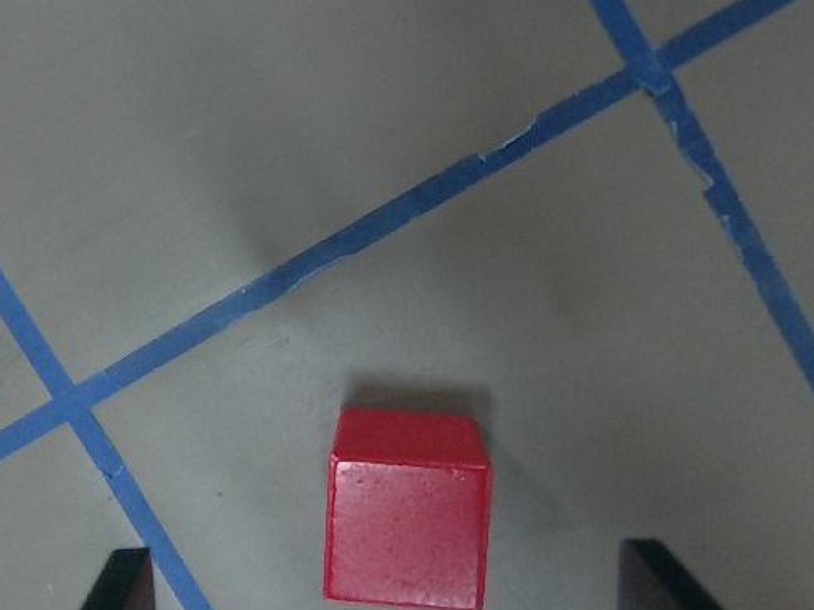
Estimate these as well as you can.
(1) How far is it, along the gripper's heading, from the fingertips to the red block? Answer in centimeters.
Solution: 5.4
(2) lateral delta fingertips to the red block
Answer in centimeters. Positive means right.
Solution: 1.2
